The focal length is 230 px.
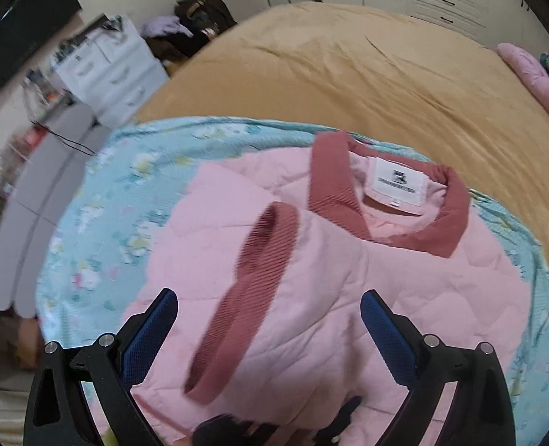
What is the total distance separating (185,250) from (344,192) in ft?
0.66

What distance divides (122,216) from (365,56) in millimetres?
725

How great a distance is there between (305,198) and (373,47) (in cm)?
63.4

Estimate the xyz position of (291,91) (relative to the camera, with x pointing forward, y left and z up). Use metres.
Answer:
(0.439, -0.039, 0.286)

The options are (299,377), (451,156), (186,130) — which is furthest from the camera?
(186,130)

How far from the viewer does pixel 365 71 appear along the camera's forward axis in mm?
440

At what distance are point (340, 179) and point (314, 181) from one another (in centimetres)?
3.3

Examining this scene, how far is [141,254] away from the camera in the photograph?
1.117ft

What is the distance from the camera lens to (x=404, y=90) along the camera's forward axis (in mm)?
392

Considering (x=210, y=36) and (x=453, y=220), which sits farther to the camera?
(x=210, y=36)

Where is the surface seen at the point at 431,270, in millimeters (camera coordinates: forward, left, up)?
(198, -167, -49)

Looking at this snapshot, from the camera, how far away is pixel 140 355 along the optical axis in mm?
65

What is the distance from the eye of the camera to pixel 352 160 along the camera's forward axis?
0.968 ft

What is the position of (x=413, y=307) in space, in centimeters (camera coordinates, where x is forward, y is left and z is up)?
(18.4, -13.8, -8.2)

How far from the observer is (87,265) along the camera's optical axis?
355mm

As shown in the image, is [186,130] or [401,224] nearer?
[401,224]

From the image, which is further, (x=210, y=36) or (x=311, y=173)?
(x=210, y=36)

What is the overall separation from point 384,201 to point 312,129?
0.576 feet

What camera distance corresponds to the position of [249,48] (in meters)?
0.59

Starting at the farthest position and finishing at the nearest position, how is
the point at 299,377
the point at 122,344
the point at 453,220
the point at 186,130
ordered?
the point at 186,130, the point at 453,220, the point at 299,377, the point at 122,344

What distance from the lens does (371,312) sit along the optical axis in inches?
3.74

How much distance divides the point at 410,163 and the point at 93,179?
714mm

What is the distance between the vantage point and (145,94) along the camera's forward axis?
1.08 m
